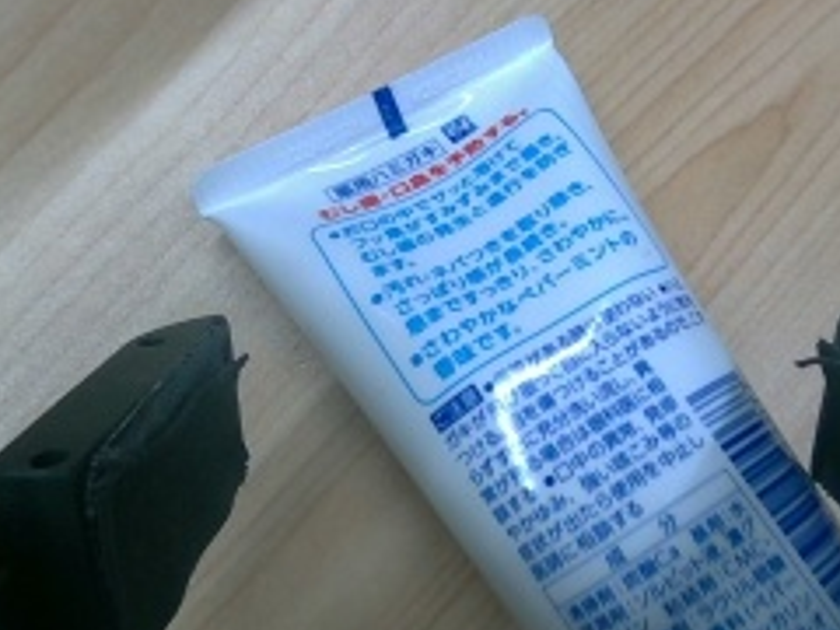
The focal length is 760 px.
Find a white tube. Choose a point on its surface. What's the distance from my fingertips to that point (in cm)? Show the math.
Where the fingertips would meet: at (545, 421), depth ≈ 11.2 cm
White tube: at (575, 432), depth ≈ 9.2 cm
Forward = object depth - fingertip depth = 9.2 - 11.2 = -2.0 cm
Right of the fingertips ≈ 0.2 cm
Down from the fingertips ≈ 0.0 cm
Total distance = √(forward² + right² + down²) = √((-2.0)² + 0.2² + 0.0²) = 2.0 cm
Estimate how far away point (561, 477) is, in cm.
9.1
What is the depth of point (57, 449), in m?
0.066
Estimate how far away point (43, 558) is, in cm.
6.4
